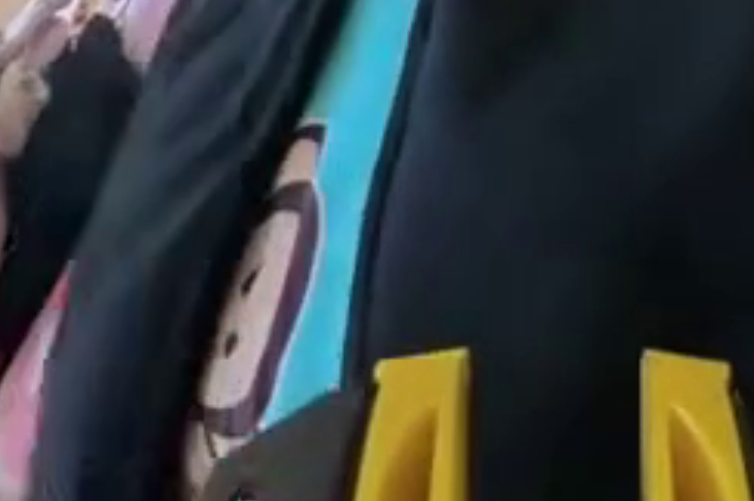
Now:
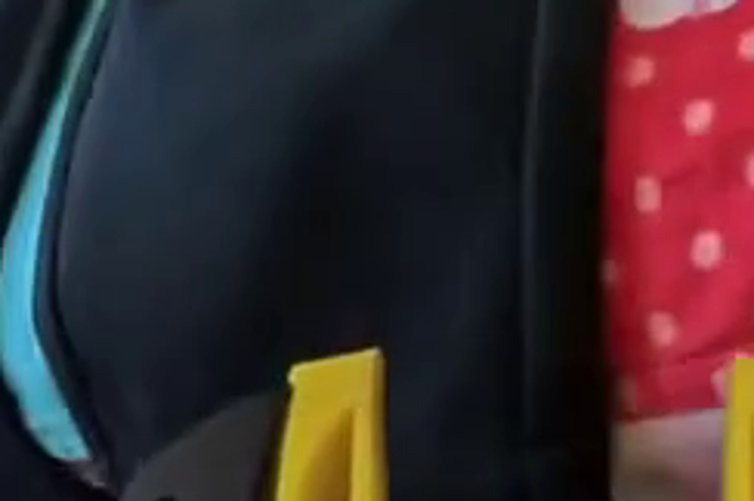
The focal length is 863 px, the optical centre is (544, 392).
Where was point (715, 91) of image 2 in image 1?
out of view
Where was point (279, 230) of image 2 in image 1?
[609, 344]
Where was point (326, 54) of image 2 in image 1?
[643, 167]
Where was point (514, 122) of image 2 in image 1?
out of view
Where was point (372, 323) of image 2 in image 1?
hidden
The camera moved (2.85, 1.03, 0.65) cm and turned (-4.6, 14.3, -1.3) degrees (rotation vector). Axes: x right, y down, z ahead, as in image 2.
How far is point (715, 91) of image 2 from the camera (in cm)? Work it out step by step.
Match in image 1: out of view, so can't triangulate
Depth: about 16.3 cm
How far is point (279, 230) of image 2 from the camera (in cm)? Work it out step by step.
Match in image 1: (609, 344)
Lens distortion: too large to triangulate
Depth: about 20.6 cm
